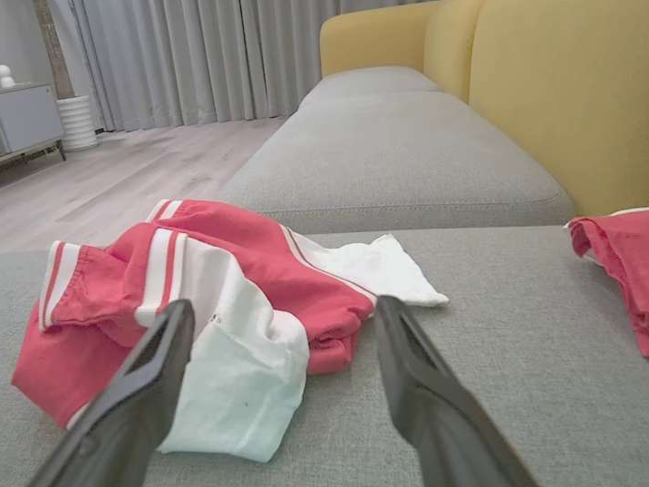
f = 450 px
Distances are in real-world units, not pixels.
### Next, the distance between point column 193, row 453 and point column 212, row 160.
95.1 inches

### Say whether point column 23, row 285 sits closer to the lens than point column 301, row 2 does. True or false?
True

### Would you say point column 193, row 453 is behind point column 212, row 160, depth-wise, from the camera's view? True or false?
False

### Which of point column 356, row 324 and point column 142, row 110 is at the front, depth-wise?
Point column 356, row 324

### For this image, is point column 179, row 210 less than 6.2 inches away from the camera? True or false?
False

